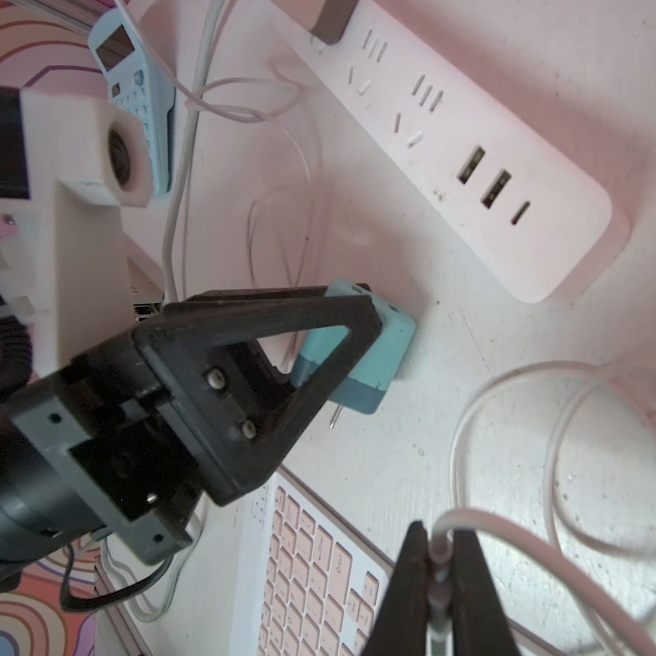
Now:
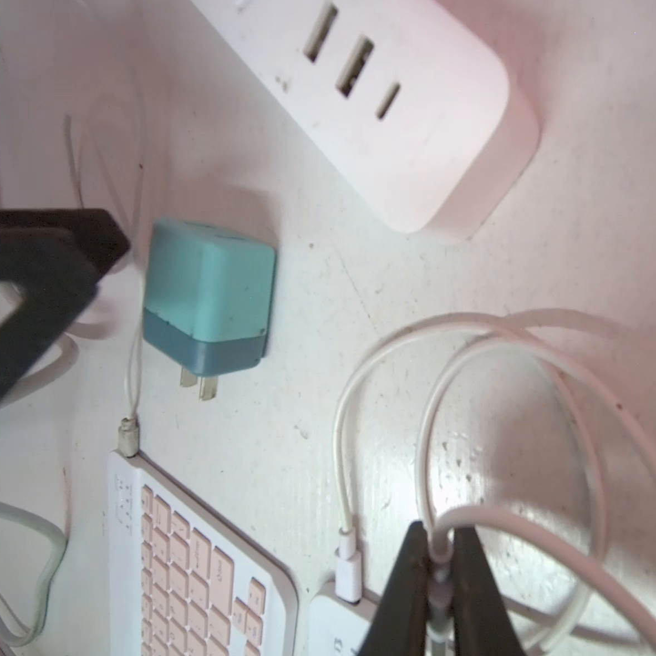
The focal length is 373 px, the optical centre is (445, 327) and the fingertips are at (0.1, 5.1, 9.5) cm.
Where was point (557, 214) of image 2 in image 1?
[645, 290]
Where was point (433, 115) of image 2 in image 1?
[554, 225]
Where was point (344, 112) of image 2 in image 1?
[485, 218]
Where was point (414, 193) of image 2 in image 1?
[537, 276]
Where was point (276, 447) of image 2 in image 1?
[396, 461]
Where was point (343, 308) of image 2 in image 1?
[461, 352]
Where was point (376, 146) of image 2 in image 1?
[509, 242]
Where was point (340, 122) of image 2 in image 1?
[481, 224]
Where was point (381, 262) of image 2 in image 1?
[496, 318]
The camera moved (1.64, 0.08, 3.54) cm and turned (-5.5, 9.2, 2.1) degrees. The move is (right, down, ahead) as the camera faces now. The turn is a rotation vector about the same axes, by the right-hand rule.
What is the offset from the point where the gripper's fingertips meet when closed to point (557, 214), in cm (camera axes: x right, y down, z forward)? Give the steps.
Match in image 1: (645, 290)
Lens distortion: small, but non-square pixels can throw off triangulation
Depth by eye ≈ 9.3 cm
Right of the camera ≈ 2.8 cm
Down from the camera ≈ -2.6 cm
Offset = (right, down, depth) - fingertips = (2.8, -2.6, 9.3) - (0.1, 5.1, 9.5) = (2.7, -7.7, -0.2) cm
Between the fingers? no
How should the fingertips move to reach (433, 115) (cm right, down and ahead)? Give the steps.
Match in image 1: (554, 225)
Lens distortion: small
Without the rotation = (554, 225) rotated by (5.5, -9.2, -2.1) degrees = (489, 186)
Disparity in y = 186 - 115 = 71 px
Pixels from centre = 186 - 327 = -141 px
Depth = (focal length · move down - pixels from centre · move ahead) / disparity = (373 · 0.08 - (-141) · 3.54) / 71 = (29.84 - (-499.14)) / 71 = 528.98 / 71 = 7.5 cm
Right of the camera ≈ -0.2 cm
Down from the camera ≈ -4.0 cm
Offset = (right, down, depth) - fingertips = (-0.2, -4.0, 7.5) - (0.1, 5.1, 9.5) = (-0.3, -9.1, -2.0) cm
Between the fingers? no
